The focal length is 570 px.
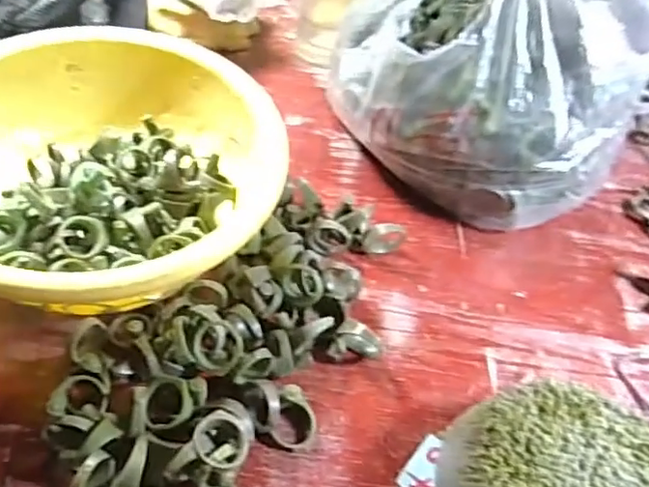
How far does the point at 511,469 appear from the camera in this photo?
0.277 metres

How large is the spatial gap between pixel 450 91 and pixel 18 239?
0.908 ft

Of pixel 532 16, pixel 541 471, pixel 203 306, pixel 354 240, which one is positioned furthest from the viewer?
pixel 354 240

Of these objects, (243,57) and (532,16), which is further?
(243,57)

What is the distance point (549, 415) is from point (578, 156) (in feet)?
0.571

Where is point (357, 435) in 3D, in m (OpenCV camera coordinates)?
(0.015, 0.102, 0.314)

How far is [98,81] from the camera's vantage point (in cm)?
40.0

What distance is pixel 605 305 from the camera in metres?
0.414

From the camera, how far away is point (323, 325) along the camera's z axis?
323mm

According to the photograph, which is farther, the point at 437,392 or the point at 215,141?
the point at 215,141

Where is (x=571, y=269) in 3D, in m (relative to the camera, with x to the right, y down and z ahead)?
(0.161, 0.018, 0.432)

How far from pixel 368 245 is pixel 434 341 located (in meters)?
0.073

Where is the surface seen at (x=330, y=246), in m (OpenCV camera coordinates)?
(0.001, 0.002, 0.392)

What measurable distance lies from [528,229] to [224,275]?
0.748 ft

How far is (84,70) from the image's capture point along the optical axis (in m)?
0.393

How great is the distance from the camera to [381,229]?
39.1 cm

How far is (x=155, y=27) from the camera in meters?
0.501

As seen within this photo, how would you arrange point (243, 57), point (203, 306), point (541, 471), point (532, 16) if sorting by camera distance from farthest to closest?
1. point (243, 57)
2. point (532, 16)
3. point (203, 306)
4. point (541, 471)

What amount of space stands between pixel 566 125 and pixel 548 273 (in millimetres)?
103

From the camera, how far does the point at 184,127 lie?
41.3cm

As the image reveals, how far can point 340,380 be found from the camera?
1.099 feet

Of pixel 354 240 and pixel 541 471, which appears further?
pixel 354 240

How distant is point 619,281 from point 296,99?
0.276 m
